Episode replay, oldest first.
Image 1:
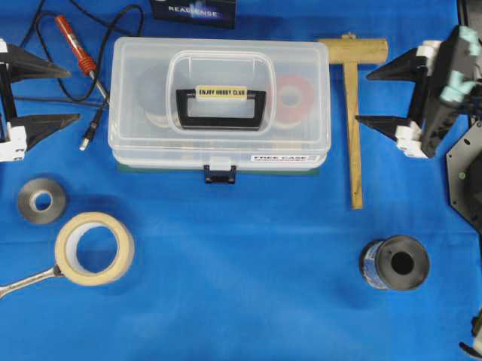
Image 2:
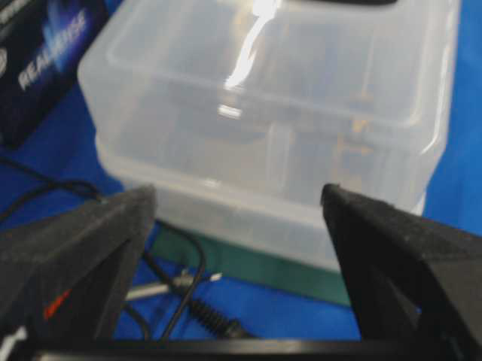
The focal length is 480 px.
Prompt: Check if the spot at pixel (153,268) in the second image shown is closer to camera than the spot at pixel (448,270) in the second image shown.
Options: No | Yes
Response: No

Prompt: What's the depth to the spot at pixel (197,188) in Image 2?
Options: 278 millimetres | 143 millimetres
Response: 278 millimetres

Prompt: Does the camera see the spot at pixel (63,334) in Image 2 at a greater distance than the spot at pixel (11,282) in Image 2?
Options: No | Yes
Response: Yes

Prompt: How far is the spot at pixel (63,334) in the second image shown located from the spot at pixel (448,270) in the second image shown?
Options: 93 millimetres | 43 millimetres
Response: 93 millimetres

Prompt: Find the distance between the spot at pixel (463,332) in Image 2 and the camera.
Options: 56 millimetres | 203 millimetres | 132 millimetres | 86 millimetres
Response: 86 millimetres

